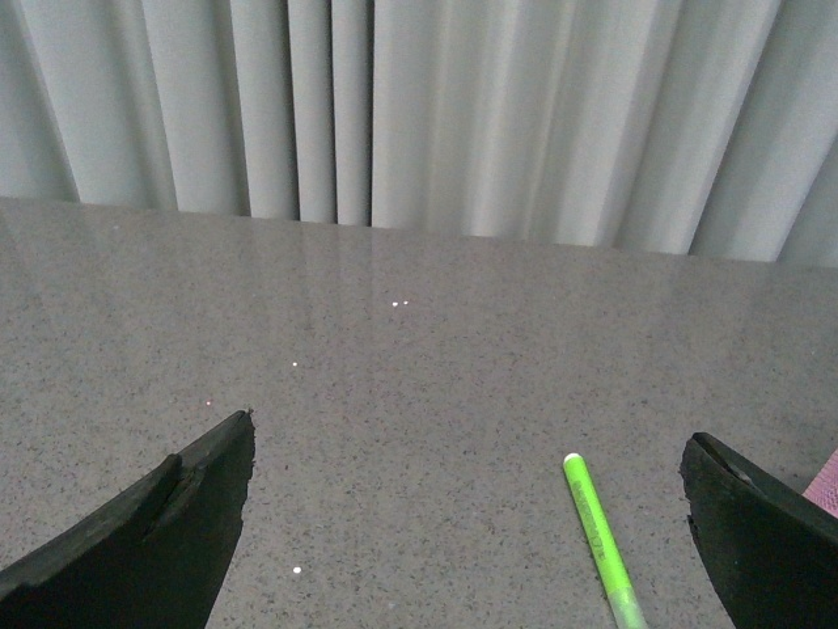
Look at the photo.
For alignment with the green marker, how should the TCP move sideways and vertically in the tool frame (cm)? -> right: 10.3 cm; down: 20.5 cm
